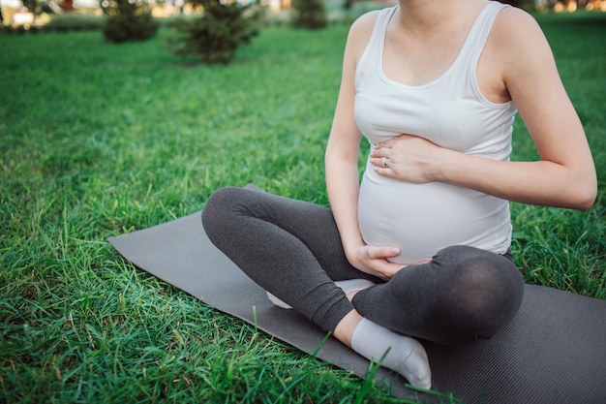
Question: Depth reading at the white sock near (340, 284) in m?
Answer: 1.31

